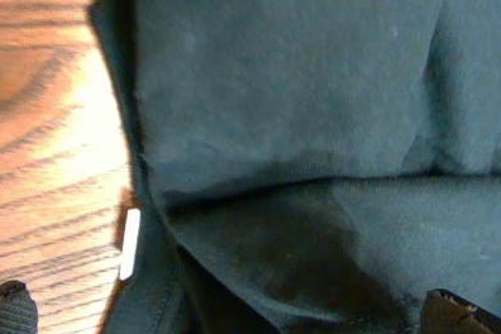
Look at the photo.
Question: Estimate the camera's range to the black garment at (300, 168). Tell me briefly.
Answer: The depth is 13.8 centimetres.

Question: Should the end effector go left or right so it's aligned with the black garment? Tell me briefly.
Answer: right

